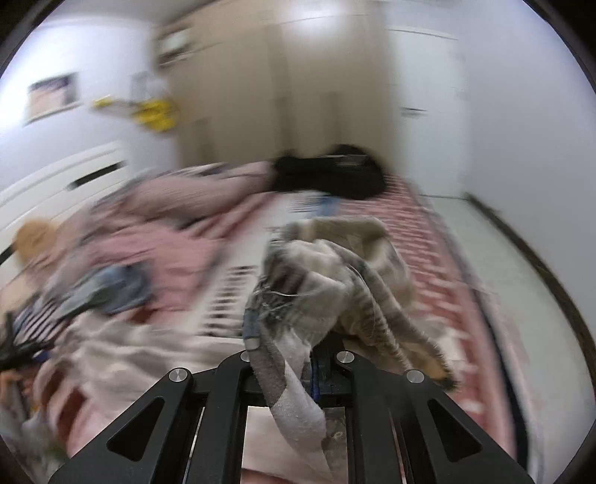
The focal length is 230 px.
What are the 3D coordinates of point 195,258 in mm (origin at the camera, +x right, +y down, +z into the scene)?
(-227, 12, 498)

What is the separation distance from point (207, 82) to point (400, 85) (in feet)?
6.379

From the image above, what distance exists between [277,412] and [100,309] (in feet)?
2.059

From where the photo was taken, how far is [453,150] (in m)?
1.896

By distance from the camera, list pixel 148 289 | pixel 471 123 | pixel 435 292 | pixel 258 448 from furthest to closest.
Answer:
pixel 471 123 > pixel 148 289 > pixel 435 292 > pixel 258 448

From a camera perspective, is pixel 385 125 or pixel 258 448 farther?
pixel 385 125

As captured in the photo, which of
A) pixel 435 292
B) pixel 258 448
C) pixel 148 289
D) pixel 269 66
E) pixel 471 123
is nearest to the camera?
pixel 258 448

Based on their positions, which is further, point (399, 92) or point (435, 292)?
point (399, 92)

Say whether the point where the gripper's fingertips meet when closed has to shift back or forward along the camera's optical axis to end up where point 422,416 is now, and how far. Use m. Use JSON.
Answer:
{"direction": "back", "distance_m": 0.081}

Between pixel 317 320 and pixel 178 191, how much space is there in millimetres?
917

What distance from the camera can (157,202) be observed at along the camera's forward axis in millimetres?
771

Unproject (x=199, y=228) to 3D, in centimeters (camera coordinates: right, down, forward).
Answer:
(-35.1, -9.3, 81.1)

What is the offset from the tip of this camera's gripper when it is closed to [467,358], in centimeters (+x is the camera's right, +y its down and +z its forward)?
(23.6, 10.7, 9.2)

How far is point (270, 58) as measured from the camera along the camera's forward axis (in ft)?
4.712

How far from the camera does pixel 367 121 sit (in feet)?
5.203

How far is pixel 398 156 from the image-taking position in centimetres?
214.3

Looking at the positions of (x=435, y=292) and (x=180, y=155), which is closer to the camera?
(x=435, y=292)

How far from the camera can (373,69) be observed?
132.2 centimetres

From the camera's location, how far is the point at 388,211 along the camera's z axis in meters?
0.687

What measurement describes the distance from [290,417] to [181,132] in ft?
8.668

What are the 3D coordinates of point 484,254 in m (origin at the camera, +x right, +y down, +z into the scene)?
(1.340, 0.009, 1.206)

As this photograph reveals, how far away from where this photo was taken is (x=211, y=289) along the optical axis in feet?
1.551

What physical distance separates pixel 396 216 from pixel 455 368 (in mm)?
515

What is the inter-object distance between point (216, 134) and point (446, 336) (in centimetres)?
230.9

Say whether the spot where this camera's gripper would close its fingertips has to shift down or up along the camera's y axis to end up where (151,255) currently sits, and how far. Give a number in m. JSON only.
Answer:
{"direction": "up", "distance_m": 0.032}

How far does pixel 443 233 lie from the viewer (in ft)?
1.727

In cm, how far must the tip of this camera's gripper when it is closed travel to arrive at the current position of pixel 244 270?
40.8
